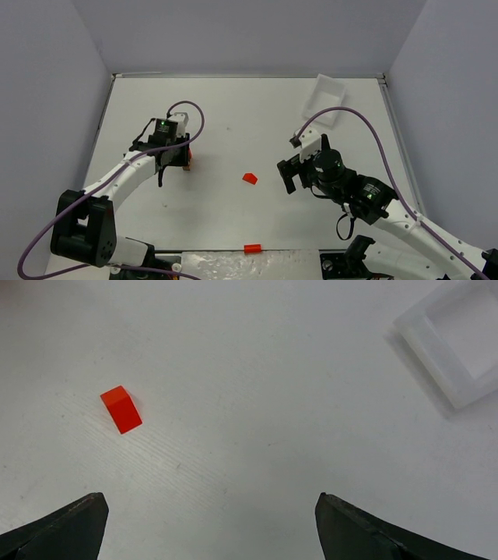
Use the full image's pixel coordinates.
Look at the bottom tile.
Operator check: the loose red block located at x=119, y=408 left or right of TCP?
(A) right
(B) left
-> B
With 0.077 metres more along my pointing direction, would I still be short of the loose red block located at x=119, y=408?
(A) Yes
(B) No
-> A
